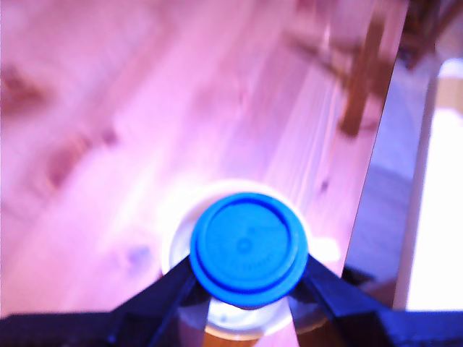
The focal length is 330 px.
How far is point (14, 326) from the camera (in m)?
0.056
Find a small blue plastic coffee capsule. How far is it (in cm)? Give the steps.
Position in the image: (249, 252)
Endpoints: (191, 250), (307, 250)
Size in the image = 307 − 191 = 116 px
True size ≈ 3.3 cm
Distance from the camera = focal length × true size ÷ size in the image = 330 × 3.3 ÷ 116 = 9.4 cm
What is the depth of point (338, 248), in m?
0.271
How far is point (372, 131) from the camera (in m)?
0.327
